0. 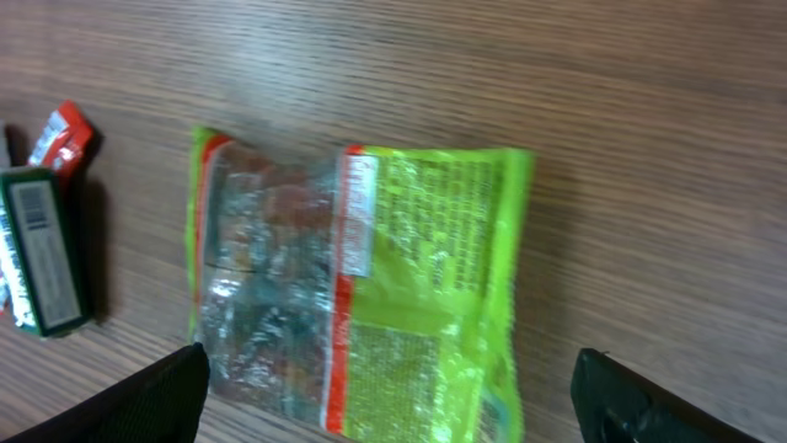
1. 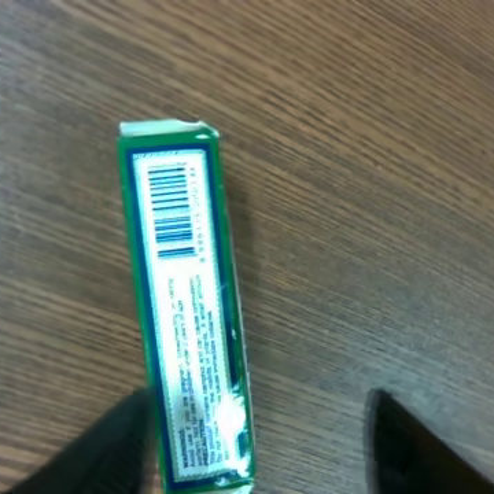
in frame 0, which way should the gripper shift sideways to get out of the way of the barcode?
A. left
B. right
B. right
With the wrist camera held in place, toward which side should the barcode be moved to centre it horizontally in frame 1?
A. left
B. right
B. right
